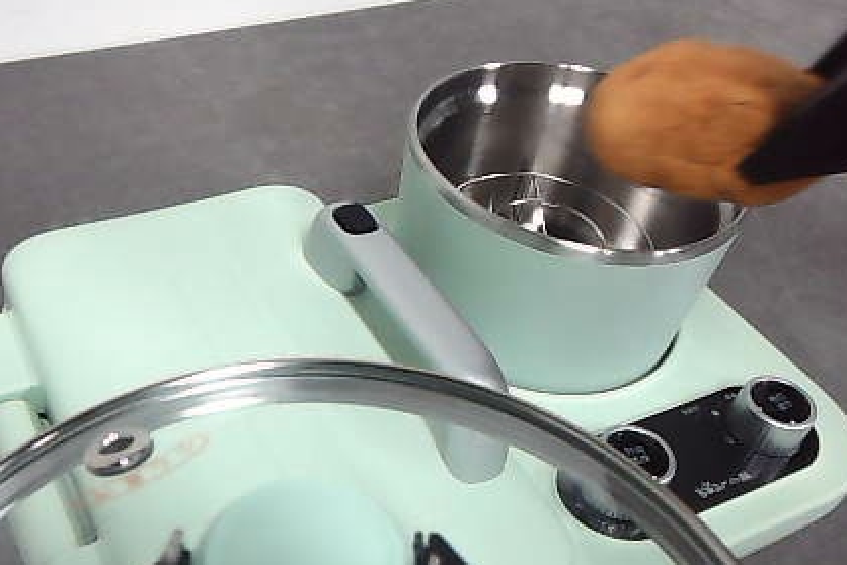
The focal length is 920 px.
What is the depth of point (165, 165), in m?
0.63
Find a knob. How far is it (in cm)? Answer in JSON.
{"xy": [768, 416], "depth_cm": 41.7}
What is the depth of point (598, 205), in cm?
49.1
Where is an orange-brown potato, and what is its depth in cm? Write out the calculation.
Pixel: (679, 112)
Edge pixels: (693, 195), (712, 44)
Size in pixels = sqrt((712 - 693)^2 + (195 - 44)^2) = 152 px
Real size ≈ 5.1 cm
Distance from the camera = focal length * real size / size in pixels = 920 * 5.1 / 152 = 30.9 cm
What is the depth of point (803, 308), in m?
0.58
